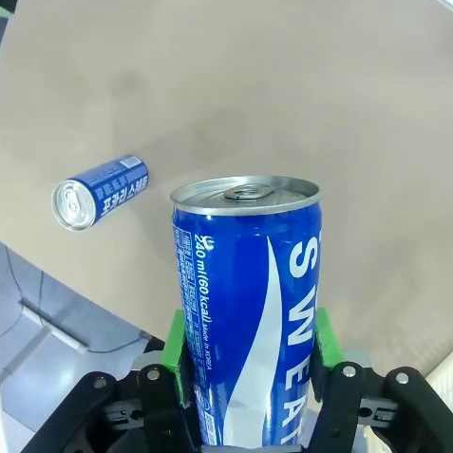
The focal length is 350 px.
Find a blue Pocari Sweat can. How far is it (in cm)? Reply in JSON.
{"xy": [248, 230], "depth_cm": 9.3}
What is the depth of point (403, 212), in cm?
37.1
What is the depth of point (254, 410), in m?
0.112
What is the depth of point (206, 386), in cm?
11.4
